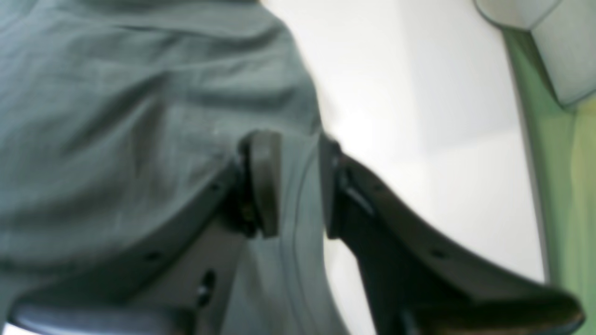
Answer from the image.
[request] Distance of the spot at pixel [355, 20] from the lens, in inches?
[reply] approx. 10.1 in
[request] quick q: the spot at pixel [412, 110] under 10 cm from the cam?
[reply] no
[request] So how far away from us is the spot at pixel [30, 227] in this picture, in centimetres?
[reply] approx. 15.5 cm
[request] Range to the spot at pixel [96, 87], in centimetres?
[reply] approx. 18.7 cm
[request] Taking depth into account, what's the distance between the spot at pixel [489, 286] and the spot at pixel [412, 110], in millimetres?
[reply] approx. 210 mm
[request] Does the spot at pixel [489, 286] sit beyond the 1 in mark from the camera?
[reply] yes
